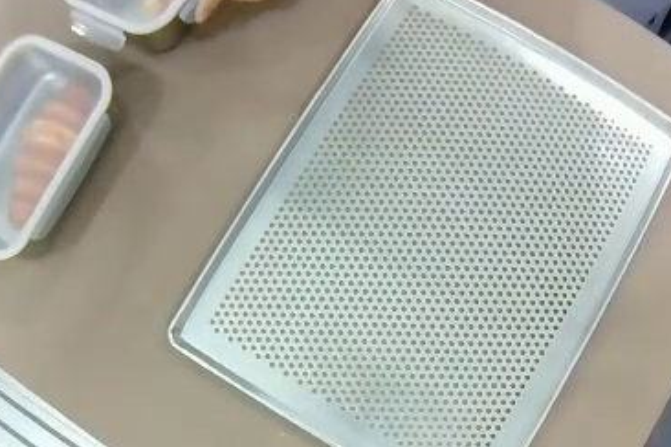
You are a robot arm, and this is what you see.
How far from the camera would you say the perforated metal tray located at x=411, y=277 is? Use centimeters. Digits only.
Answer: 55.1
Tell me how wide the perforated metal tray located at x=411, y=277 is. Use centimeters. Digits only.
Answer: 31.0
